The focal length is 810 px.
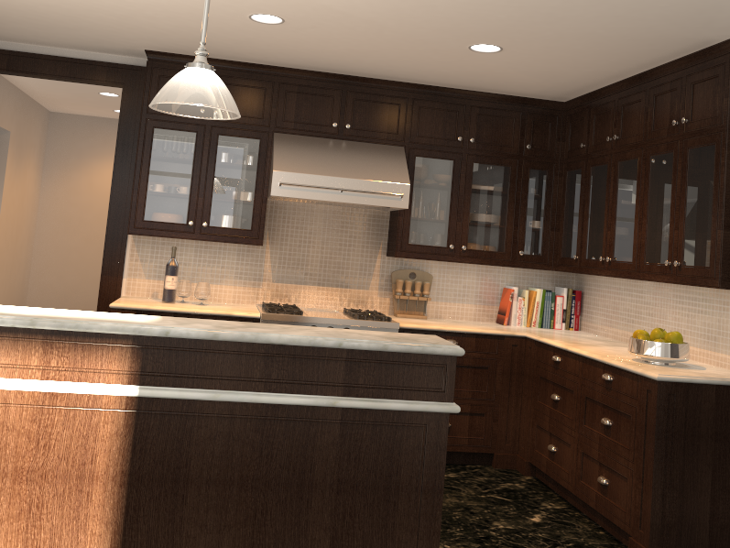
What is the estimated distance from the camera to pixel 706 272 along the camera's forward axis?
4.12 m

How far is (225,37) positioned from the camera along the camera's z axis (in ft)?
15.8

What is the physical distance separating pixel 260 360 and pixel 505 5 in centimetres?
215

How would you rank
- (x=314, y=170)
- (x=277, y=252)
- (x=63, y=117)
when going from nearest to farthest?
1. (x=314, y=170)
2. (x=277, y=252)
3. (x=63, y=117)

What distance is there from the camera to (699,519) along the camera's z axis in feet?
13.2

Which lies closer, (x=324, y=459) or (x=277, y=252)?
(x=324, y=459)

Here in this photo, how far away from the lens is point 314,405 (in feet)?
8.61

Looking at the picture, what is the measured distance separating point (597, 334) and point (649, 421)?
193 centimetres

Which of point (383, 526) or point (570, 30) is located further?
point (570, 30)

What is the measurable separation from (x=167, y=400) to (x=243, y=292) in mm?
3329

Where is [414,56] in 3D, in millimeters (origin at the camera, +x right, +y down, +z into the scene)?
(307, -1343, 4888)

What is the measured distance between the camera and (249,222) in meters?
5.55

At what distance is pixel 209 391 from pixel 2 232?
5.82m

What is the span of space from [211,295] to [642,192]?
3001 mm

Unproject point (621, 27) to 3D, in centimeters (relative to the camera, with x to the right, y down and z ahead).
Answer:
(128, -123, 393)

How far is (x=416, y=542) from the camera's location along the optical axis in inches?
107

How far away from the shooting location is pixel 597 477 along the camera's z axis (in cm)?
455

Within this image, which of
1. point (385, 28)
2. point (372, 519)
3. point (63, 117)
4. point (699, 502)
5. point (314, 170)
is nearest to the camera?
point (372, 519)

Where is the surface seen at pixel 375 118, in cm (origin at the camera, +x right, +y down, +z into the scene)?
(7, -110, 567)

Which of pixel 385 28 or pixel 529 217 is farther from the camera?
pixel 529 217

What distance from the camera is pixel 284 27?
4.48 m

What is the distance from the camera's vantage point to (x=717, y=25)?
3752 mm

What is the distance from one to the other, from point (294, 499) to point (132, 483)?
1.64ft
